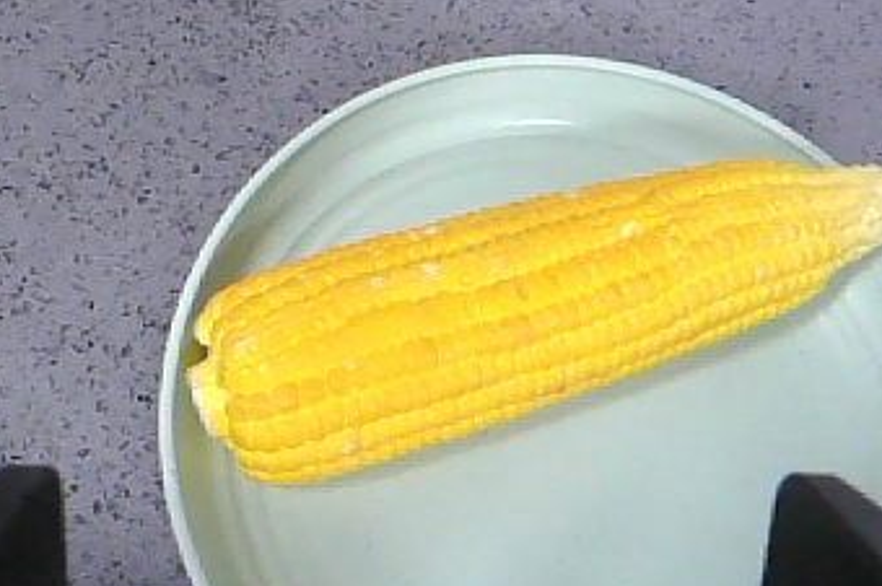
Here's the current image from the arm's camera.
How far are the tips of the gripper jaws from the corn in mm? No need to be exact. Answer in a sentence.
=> It measures 153 millimetres.
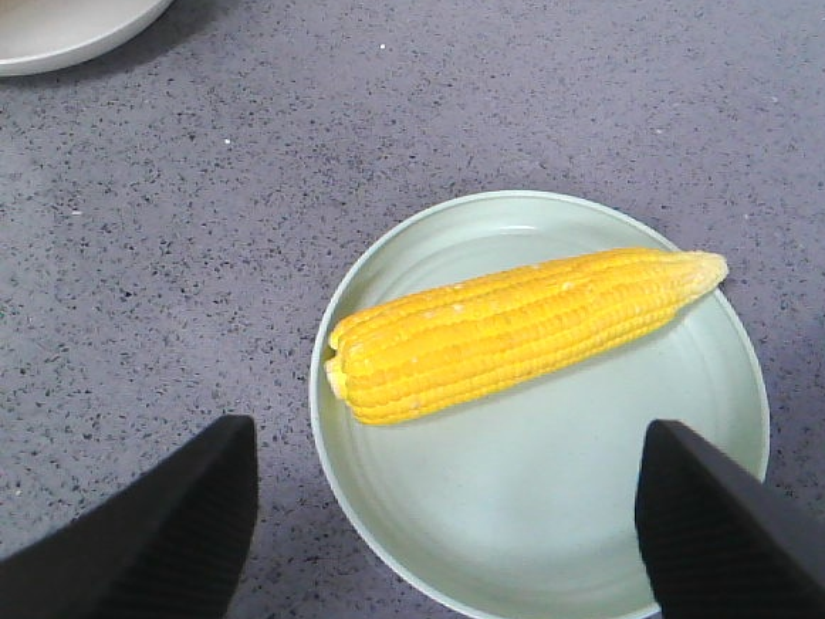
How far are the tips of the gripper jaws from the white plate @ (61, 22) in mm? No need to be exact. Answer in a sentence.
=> It measures 387 millimetres.
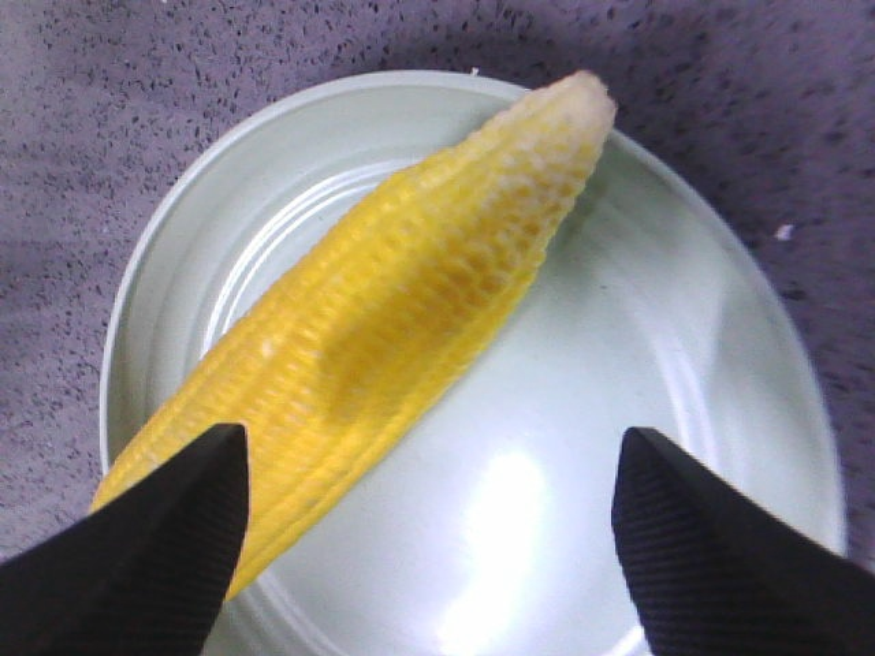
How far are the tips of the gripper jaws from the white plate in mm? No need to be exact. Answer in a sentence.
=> It measures 62 millimetres.
